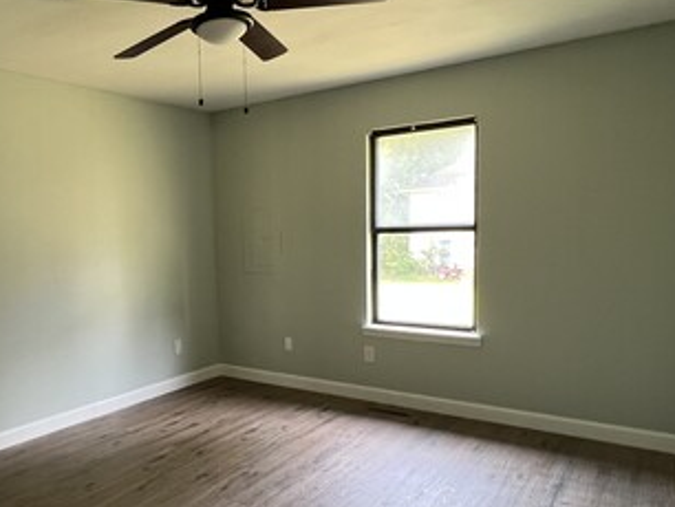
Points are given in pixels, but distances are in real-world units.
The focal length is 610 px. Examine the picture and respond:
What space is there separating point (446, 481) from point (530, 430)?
1.10 meters

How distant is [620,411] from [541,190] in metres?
1.41

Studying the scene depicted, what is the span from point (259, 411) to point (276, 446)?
75 cm

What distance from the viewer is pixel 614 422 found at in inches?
160

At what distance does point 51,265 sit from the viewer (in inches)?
152

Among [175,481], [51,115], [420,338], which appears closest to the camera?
[175,481]

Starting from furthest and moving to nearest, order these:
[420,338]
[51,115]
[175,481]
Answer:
[420,338]
[51,115]
[175,481]

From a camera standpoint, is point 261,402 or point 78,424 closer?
point 78,424

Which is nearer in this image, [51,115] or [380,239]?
[51,115]

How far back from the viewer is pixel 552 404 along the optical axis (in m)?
4.23

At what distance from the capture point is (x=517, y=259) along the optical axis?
14.1 feet

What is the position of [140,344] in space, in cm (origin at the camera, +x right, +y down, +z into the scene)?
(-160, 74, 463)

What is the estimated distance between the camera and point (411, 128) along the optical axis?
466 cm

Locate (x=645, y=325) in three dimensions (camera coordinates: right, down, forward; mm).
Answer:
(1698, 439, 3982)

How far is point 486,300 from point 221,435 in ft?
6.55

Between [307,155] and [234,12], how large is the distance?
2659 millimetres

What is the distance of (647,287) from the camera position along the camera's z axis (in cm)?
397

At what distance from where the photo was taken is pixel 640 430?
13.1 ft

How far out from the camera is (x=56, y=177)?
154 inches

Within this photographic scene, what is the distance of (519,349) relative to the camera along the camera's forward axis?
4316mm

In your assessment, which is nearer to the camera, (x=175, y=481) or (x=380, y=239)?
(x=175, y=481)

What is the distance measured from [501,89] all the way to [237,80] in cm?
172

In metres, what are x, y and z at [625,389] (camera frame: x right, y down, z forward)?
(1.63, 0.83, 4.04)
